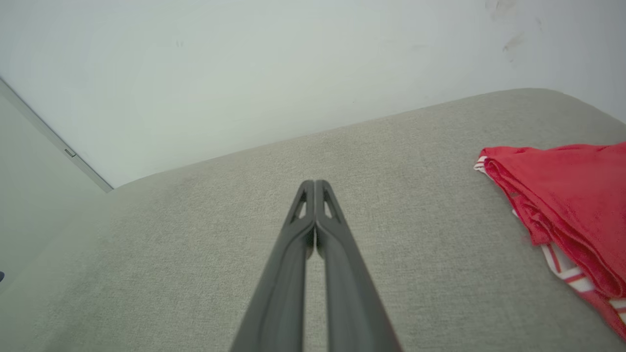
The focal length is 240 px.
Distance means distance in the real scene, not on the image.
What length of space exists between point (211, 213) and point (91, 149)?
0.843 m

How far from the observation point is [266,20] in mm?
539

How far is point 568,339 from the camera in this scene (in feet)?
0.479

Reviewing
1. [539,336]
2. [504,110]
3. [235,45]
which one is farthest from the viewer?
[235,45]

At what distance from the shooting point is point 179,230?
0.363m

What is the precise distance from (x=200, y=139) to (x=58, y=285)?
1.643 feet

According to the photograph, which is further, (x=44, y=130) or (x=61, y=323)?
(x=44, y=130)

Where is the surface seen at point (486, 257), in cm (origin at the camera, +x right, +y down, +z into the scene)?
(15.1, 7.4, 20.0)

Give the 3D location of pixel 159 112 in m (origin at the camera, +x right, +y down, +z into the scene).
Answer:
(-0.468, -0.185, 0.724)

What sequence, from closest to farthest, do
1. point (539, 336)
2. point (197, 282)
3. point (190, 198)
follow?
point (539, 336) < point (197, 282) < point (190, 198)

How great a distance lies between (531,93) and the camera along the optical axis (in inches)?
15.50

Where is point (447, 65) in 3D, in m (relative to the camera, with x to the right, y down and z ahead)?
(0.319, -0.252, 0.550)

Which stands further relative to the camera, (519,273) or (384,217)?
(384,217)

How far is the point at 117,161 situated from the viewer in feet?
2.891

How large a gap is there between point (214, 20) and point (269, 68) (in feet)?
0.528

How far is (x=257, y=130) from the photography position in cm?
71.7

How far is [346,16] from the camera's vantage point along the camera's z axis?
517 mm

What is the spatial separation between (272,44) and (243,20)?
81 millimetres

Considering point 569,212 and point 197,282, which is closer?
point 569,212

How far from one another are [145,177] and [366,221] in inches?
25.58

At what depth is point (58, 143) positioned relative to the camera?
0.829m

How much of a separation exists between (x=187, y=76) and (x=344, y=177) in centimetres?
56.0

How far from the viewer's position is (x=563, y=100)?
350 mm
